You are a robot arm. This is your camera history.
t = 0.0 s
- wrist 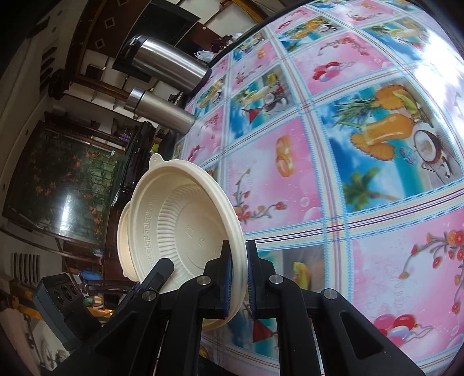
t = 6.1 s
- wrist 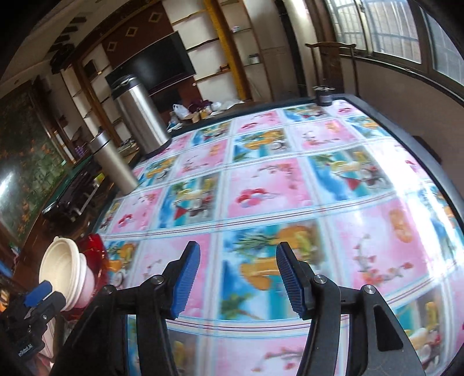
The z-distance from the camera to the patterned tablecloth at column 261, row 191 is 29 centimetres.
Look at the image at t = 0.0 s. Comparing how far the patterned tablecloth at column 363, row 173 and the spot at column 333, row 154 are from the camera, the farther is the spot at column 333, row 154.
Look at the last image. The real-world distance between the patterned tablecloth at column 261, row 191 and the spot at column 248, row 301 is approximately 17 centimetres.
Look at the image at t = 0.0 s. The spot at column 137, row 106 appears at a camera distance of 34 centimetres.
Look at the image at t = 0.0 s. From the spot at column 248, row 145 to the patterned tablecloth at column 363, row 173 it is 16 centimetres.
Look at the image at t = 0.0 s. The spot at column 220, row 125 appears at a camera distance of 32 centimetres.
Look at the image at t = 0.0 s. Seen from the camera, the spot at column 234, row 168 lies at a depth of 25 centimetres.
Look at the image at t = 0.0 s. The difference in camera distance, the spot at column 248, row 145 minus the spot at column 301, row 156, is 7 centimetres.
